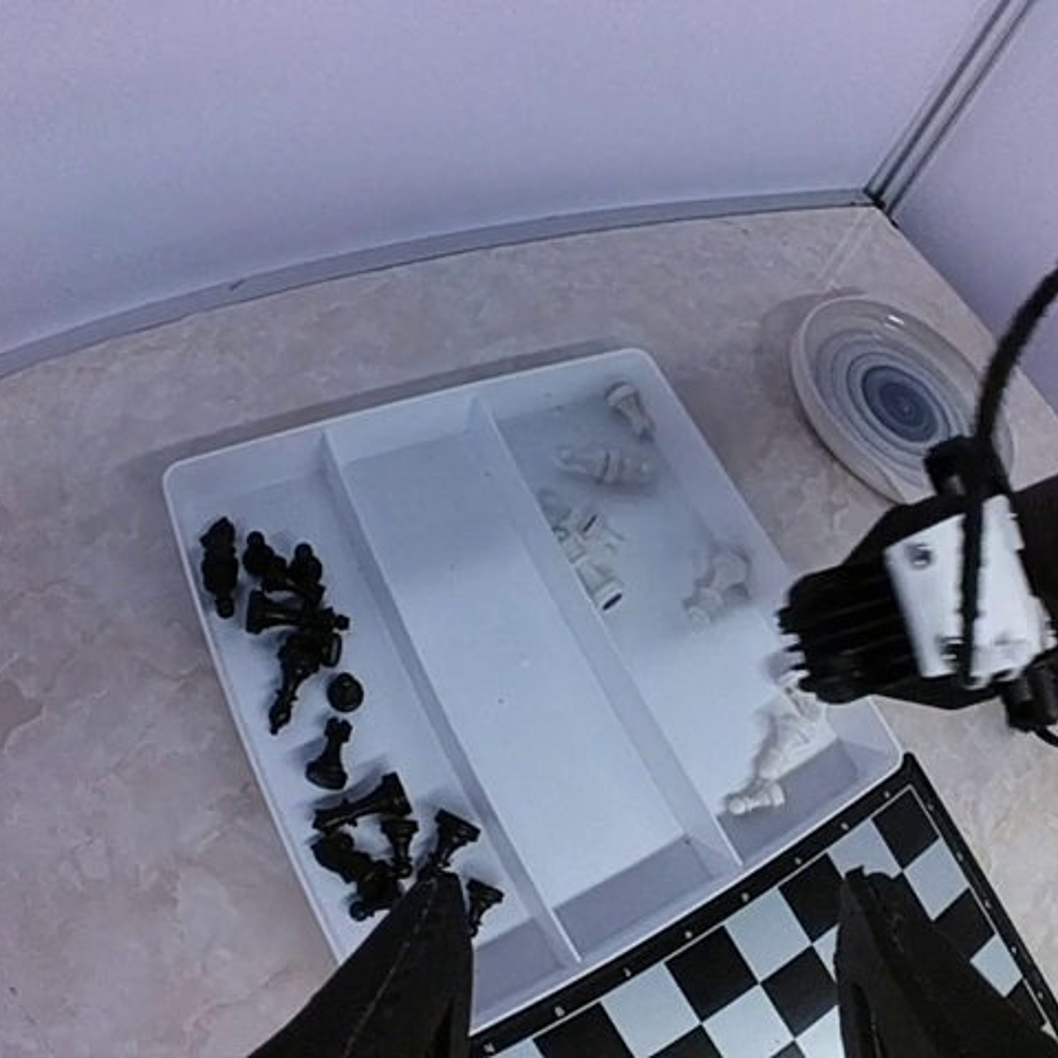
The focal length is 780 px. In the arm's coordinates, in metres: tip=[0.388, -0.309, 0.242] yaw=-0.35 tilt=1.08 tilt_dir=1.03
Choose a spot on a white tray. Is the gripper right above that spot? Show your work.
White tray: pixel (591, 737)
Where the gripper would land: (466, 961)
Error right in the image ≈ 0.051 m
Error up in the image ≈ 0.104 m
Image right, in the arm's axes = (cos(yaw), sin(yaw)) = (cos(-0.35), sin(-0.35)) = (0.939, -0.343)
Image up, in the arm's axes = (-sin(yaw), cos(yaw)) = (0.343, 0.939)
Move = error right * image right + error up * image up = 0.051 * (0.939, -0.343) + 0.104 * (0.343, 0.939) = (0.084, 0.080) m
Target = tip + move = (0.388, -0.309) + (0.084, 0.080) = (0.472, -0.229) m
Length of the move = sqrt(0.084^2 + 0.080^2) = 0.116 m
Lined up (within 0.02 m)? 0.116 >= 0.02, so no
